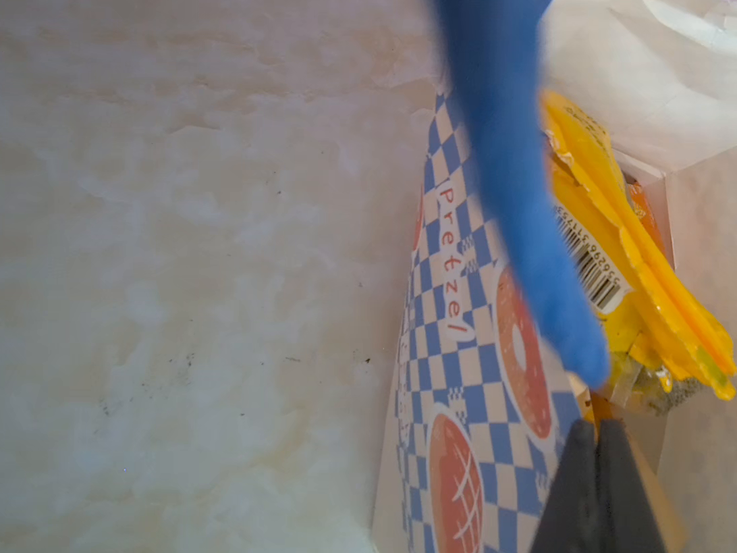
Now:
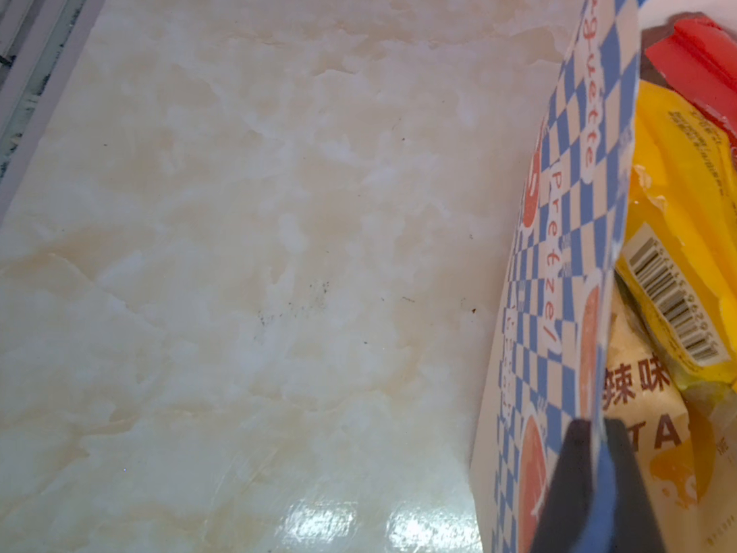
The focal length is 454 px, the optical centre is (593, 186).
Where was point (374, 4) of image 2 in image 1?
[239, 59]
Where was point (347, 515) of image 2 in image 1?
out of view
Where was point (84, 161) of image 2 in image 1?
out of view
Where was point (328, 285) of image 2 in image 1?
[193, 357]
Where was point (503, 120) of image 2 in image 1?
[387, 167]
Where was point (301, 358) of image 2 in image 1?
[160, 446]
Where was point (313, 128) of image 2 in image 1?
[170, 188]
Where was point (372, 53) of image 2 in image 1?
[240, 108]
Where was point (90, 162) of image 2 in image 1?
out of view
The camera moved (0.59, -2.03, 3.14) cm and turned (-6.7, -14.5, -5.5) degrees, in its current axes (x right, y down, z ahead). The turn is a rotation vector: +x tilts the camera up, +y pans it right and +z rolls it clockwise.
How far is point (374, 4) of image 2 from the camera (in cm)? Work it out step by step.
In image 1: (239, 59)
Lens distortion: small, but non-square pixels can throw off triangulation
Depth ≈ 32.8 cm
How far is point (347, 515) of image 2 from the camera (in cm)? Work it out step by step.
In image 1: out of view, so can't triangulate
Depth ≈ 28.4 cm
